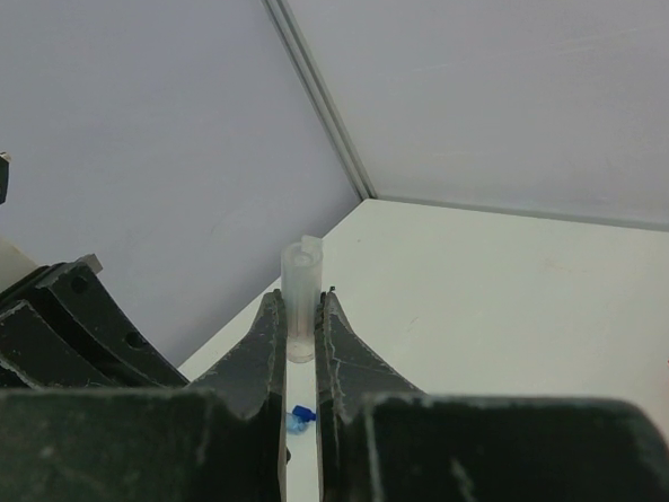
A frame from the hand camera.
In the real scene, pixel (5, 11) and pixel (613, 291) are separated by 833 mm, point to point.
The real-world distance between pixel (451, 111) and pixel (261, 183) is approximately 358 mm.
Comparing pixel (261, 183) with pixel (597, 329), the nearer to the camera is pixel (597, 329).
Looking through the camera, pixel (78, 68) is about 680 mm away.
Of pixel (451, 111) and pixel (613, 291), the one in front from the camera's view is pixel (613, 291).
